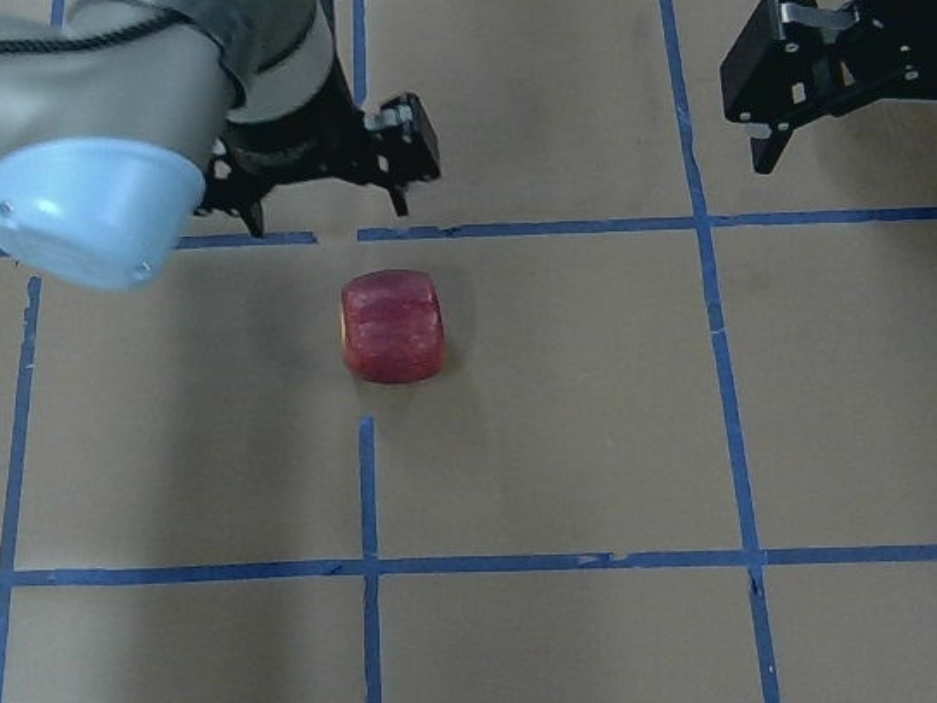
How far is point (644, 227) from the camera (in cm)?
87.3
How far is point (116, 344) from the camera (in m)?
0.861
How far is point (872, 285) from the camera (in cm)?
84.4
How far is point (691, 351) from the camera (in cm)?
83.2
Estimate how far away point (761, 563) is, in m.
0.772
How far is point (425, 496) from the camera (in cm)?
80.1
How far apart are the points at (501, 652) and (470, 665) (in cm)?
2.1
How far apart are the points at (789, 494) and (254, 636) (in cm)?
36.1
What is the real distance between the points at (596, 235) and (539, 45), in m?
0.167
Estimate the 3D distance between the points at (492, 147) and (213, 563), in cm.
36.5
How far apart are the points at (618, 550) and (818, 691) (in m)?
0.143
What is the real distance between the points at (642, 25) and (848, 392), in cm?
32.0
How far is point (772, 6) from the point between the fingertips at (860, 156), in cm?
11.8
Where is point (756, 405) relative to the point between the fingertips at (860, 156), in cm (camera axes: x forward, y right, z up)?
25.2, 3.9, -14.8
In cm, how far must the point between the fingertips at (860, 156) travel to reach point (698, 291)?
29.8
